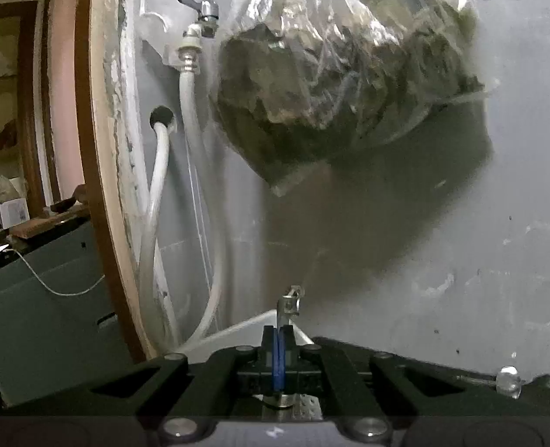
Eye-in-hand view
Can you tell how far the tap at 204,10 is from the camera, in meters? 0.367 m
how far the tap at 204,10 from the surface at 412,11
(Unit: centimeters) 29.7 cm
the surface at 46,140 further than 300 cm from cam no
